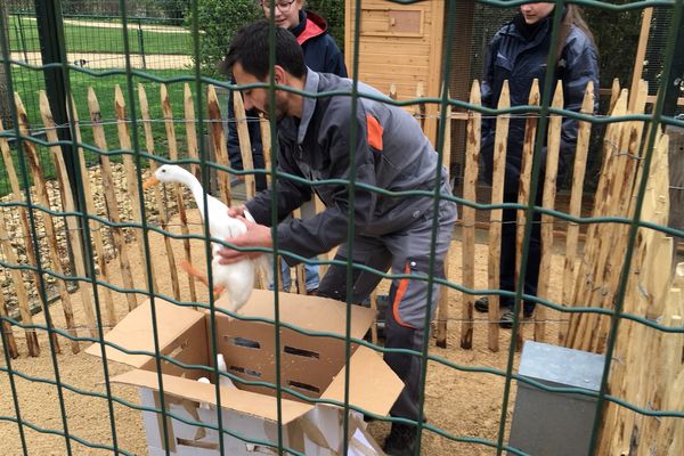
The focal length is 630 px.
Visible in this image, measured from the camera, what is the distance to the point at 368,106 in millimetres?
2266

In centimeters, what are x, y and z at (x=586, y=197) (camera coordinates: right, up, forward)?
(226, 28, 588)

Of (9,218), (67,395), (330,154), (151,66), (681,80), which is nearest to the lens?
(330,154)

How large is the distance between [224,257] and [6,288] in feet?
9.87

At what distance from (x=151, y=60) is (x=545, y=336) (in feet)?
22.5

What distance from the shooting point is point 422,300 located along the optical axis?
2.49 m

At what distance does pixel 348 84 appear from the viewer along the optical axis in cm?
226

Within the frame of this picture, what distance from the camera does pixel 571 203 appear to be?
334 centimetres

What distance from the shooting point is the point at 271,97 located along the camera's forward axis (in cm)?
137

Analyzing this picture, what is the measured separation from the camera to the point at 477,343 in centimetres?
378

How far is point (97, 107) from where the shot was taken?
3.32 meters

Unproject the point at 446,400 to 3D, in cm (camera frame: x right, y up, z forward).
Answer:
(53, -87, 321)

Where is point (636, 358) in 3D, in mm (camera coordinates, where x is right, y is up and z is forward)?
(866, -384, 1865)

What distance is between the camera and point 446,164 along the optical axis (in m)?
3.37

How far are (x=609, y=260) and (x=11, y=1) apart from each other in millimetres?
5444

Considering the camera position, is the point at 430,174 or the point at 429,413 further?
the point at 429,413

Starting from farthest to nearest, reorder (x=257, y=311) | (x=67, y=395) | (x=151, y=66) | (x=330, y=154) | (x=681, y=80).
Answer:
1. (x=151, y=66)
2. (x=681, y=80)
3. (x=67, y=395)
4. (x=257, y=311)
5. (x=330, y=154)

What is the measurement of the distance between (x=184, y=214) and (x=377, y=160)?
5.75 feet

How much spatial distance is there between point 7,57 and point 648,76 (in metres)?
4.88

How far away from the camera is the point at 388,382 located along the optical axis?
217 centimetres

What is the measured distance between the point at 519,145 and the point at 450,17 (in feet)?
8.82

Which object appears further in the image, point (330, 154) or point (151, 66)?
point (151, 66)

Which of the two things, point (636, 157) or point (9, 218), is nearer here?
point (636, 157)
